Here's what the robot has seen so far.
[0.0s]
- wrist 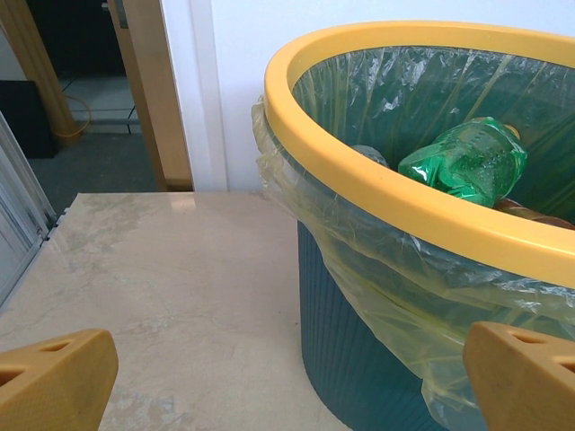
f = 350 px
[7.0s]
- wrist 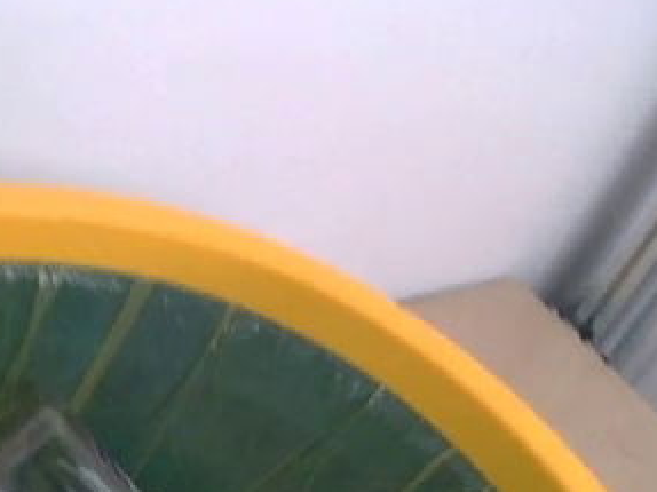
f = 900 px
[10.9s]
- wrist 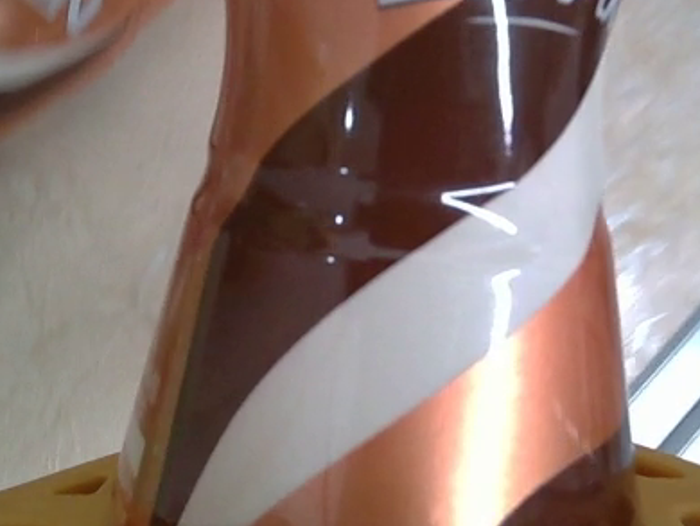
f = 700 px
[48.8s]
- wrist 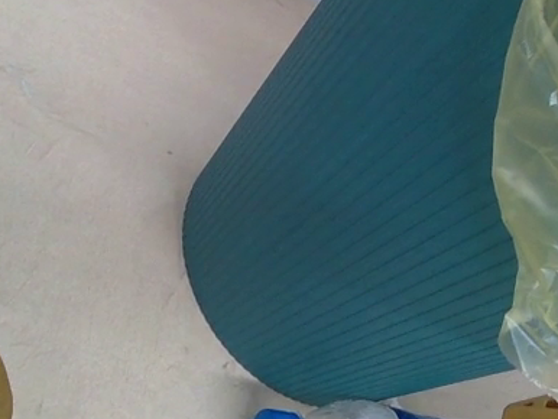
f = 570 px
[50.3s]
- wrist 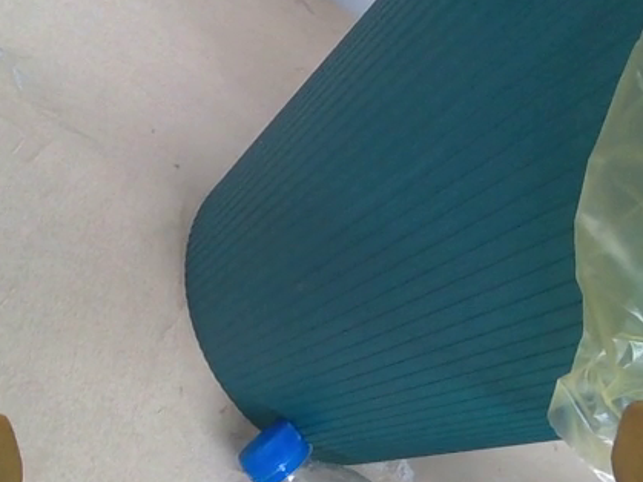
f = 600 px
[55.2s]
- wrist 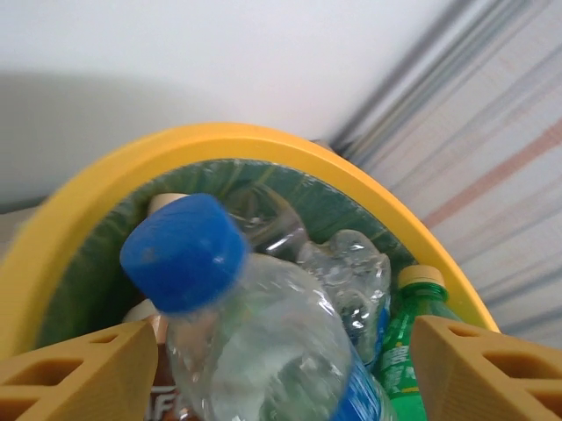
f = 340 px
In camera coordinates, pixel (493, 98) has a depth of 68.2 cm.
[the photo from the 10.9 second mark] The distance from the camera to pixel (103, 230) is 21.4 cm.
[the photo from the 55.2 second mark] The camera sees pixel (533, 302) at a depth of 72.7 cm.
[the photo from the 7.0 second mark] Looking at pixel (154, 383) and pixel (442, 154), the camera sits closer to pixel (154, 383).
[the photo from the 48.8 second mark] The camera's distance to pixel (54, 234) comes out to 30.8 cm.
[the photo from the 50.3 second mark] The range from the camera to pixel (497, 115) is 16.6 cm.
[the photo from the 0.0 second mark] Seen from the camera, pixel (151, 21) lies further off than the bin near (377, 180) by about 32.9 cm.
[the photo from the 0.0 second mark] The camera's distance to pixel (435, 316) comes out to 14.2 cm.
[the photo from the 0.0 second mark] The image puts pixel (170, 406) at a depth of 34.5 cm.
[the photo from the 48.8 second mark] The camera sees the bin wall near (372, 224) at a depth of 22.1 cm.
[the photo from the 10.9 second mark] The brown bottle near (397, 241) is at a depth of 6.0 cm.
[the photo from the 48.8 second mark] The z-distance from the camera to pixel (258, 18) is 50.9 cm.
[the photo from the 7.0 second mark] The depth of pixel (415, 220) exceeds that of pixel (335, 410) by 46.8 cm.
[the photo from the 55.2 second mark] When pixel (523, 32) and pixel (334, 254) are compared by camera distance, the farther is pixel (523, 32).
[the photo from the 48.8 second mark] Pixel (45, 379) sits 27.3 cm from the camera.
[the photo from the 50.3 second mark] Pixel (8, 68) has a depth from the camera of 30.7 cm.
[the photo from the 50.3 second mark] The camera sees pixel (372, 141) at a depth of 20.6 cm.
